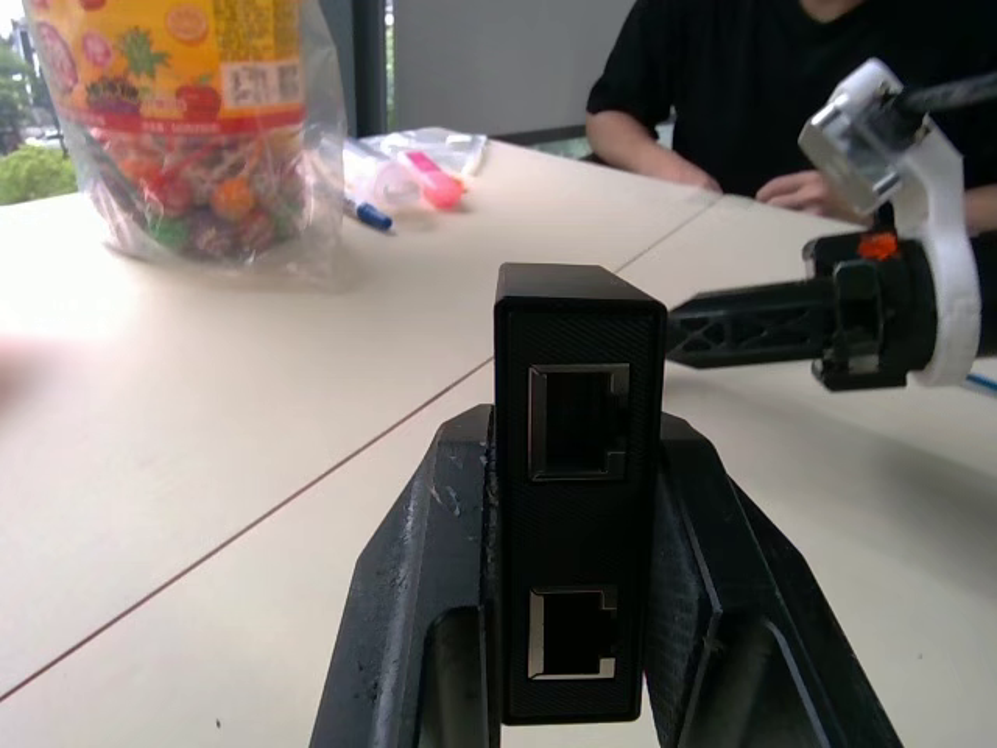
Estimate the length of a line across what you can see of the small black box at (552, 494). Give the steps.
Real size ≈ 1.9 cm
Edges: (497, 494), (653, 494)
Size in pixels = 653 - 497 = 156 px
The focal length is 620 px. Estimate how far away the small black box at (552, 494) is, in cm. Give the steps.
Depth = focal length × real size / size in pixels = 620 × 1.9 / 156 = 7.6 cm
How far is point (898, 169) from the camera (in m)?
0.201
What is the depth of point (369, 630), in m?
0.059
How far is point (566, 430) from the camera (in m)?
0.073
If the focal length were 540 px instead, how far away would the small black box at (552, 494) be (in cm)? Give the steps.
Depth = focal length × real size / size in pixels = 540 × 1.9 / 156 = 6.6 cm
